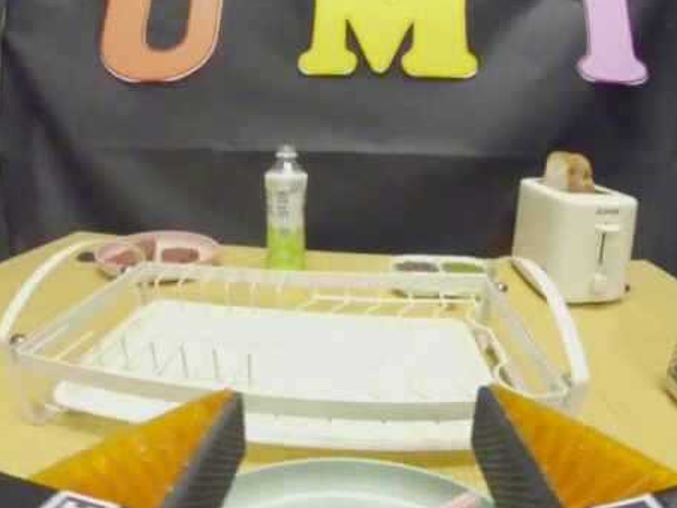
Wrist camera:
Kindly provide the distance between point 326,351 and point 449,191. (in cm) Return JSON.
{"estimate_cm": 52.7}
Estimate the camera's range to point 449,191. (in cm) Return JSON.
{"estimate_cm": 88.9}
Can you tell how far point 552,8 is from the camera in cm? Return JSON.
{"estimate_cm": 77.0}
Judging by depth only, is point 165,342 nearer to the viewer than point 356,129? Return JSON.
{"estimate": true}
